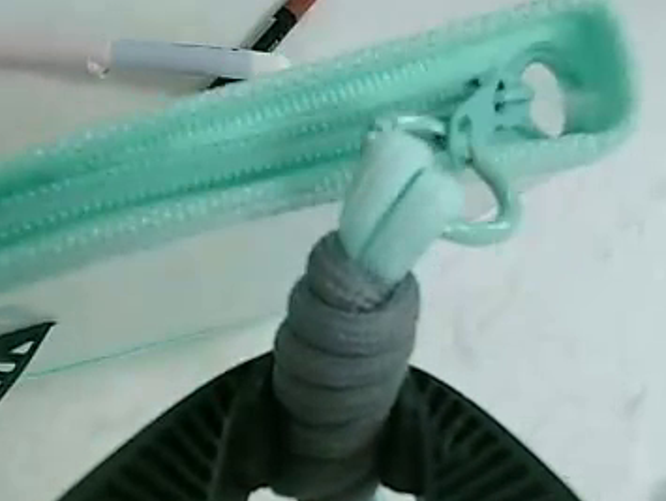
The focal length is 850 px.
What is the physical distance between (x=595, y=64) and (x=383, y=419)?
6.2 cm

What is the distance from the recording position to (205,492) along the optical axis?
0.329ft

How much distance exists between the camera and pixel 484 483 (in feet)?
0.34

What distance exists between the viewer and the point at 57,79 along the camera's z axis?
352mm

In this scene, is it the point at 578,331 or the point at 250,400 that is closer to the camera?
the point at 250,400

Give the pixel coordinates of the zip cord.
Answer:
[393,203]

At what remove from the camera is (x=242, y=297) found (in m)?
0.33

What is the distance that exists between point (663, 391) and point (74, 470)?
9.15 inches

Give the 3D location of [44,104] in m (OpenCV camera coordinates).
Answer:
(-0.118, -0.060, 0.349)

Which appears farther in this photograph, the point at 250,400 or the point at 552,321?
the point at 552,321

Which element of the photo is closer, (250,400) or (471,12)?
(250,400)

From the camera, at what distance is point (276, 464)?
0.406 ft

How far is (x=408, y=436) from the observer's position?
120 millimetres

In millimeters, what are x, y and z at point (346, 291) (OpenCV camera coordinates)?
(2, 5, 113)

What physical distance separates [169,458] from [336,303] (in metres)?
0.03

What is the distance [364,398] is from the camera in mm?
117

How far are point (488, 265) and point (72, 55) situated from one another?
0.20 meters

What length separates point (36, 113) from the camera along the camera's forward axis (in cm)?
34.7
